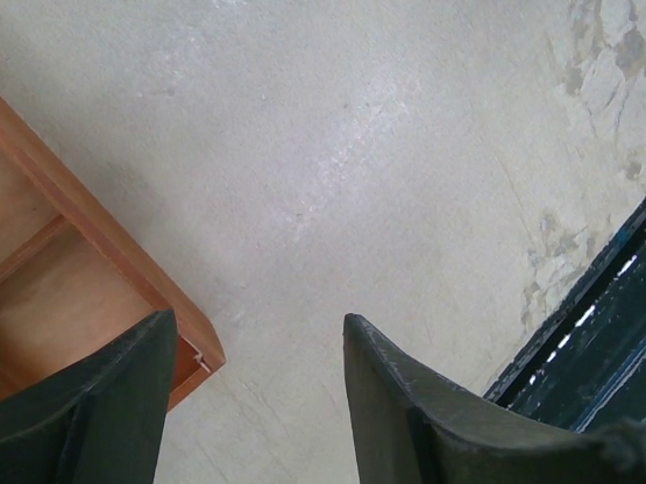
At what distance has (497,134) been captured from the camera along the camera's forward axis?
0.990 ft

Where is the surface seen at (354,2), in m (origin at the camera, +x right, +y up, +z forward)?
(0.015, 0.120, 0.252)

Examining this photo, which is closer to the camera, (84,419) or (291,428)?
(84,419)

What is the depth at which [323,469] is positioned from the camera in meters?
0.312

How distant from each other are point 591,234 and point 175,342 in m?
0.304

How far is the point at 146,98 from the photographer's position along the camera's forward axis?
0.226m

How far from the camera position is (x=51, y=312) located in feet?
0.751

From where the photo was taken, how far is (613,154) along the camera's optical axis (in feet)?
1.111

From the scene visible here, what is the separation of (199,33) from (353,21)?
78mm

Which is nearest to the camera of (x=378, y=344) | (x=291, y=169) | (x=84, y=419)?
(x=84, y=419)

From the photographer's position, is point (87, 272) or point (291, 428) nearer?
point (87, 272)

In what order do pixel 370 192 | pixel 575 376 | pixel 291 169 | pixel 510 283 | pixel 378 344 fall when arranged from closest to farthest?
pixel 378 344
pixel 291 169
pixel 370 192
pixel 510 283
pixel 575 376

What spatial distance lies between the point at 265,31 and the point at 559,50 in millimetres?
179

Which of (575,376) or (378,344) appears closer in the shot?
(378,344)

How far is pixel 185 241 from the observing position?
248 mm

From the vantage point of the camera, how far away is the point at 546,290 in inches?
13.57

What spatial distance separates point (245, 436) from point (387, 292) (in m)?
0.117

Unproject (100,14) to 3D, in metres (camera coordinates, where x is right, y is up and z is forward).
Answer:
(-0.098, 0.100, 0.211)

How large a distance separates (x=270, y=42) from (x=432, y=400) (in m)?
0.204

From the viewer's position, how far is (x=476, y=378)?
340 mm

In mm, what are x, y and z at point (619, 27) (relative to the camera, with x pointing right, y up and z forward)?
(180, 131, 317)

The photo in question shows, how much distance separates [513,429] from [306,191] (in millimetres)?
206

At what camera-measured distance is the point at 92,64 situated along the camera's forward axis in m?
0.214
